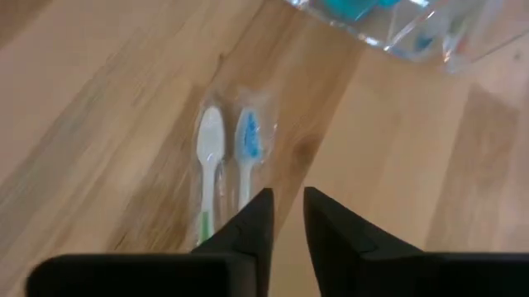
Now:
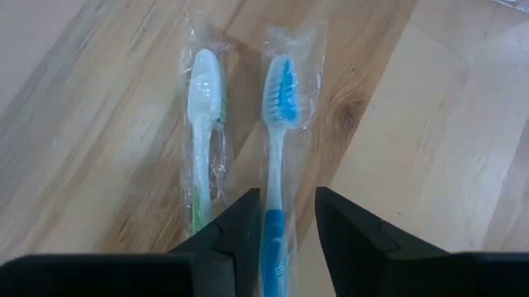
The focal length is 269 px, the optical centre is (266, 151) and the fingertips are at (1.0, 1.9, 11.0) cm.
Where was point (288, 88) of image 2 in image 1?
[252, 132]
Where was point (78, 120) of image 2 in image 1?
[87, 159]
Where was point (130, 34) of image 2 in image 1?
[132, 92]
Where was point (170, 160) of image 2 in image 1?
[160, 189]
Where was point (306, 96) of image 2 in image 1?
[265, 138]
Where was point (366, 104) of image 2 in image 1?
[319, 144]
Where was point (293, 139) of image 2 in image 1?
[257, 171]
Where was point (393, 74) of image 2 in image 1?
[340, 121]
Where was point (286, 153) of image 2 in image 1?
[252, 182]
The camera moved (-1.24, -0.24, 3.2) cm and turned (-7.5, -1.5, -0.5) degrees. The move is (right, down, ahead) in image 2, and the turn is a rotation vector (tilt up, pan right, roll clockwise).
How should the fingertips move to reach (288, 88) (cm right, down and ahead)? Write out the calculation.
In image 1: (252, 132)
Lens distortion: small
Without the rotation = (252, 132) rotated by (7.5, 1.5, 0.5) degrees = (259, 96)
Shift in x = 259 - 288 = -29 px
Pixels from centre = 259 - 266 = -7 px
Depth = (focal length × move right - pixels from centre × move ahead) / shift = (269 × (-1.24) - (-7) × 3.2) / (-29) = (-333.56 - (-22.4)) / (-29) = -311.16 / (-29) = 10.7 cm
Right of the camera = (x - centre x) × depth / focal length = (288 - 266) × 10.7 / 269 = 0.9 cm
Down from the camera = (y - centre y) × depth / focal length = (88 - 151) × 10.7 / 269 = -2.5 cm
From the fingertips = (right, down, depth) - fingertips = (0.9, -2.5, 10.7) - (1.0, 1.9, 11.0) = (-0.1, -4.4, -0.3) cm
Would the fingertips close on that exact spot? no
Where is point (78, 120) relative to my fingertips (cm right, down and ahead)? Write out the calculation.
In image 1: (87, 159)
Lens distortion: small
Without the rotation = (87, 159) rotated by (7.5, 1.5, 0.5) degrees = (96, 122)
Shift in x = 96 - 78 = 18 px
Pixels from centre = 96 - 266 = -170 px
Depth = (focal length × move right - pixels from centre × move ahead) / shift = (269 × (-1.24) - (-170) × 3.2) / 18 = (-333.56 - (-544)) / 18 = 210.44 / 18 = 11.7 cm
Right of the camera = (x - centre x) × depth / focal length = (78 - 266) × 11.7 / 269 = -8.2 cm
Down from the camera = (y - centre y) × depth / focal length = (120 - 151) × 11.7 / 269 = -1.3 cm
From the fingertips = (right, down, depth) - fingertips = (-8.2, -1.3, 11.7) - (1.0, 1.9, 11.0) = (-9.2, -3.2, 0.7) cm
Would the fingertips close on that exact spot? no
